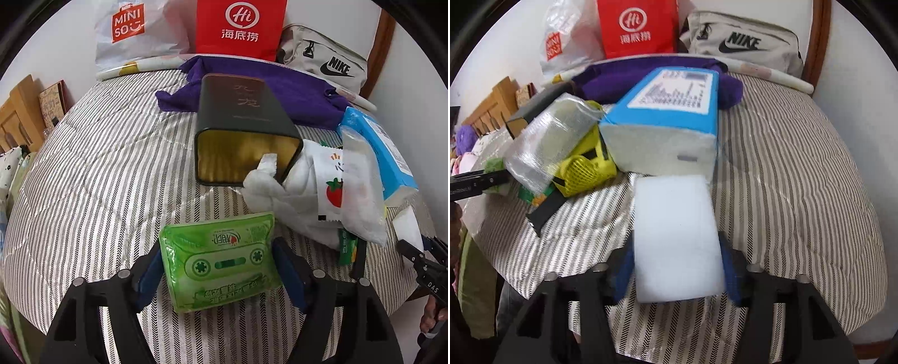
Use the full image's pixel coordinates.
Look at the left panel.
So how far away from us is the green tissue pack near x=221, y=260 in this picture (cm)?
Somewhere near 8.7 centimeters.
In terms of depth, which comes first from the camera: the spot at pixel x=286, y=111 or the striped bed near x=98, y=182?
The nearer one is the striped bed near x=98, y=182.
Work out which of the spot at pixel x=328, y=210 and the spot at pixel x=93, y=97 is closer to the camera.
The spot at pixel x=328, y=210 is closer to the camera.
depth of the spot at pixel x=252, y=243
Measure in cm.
Looks like 9.3 centimeters.
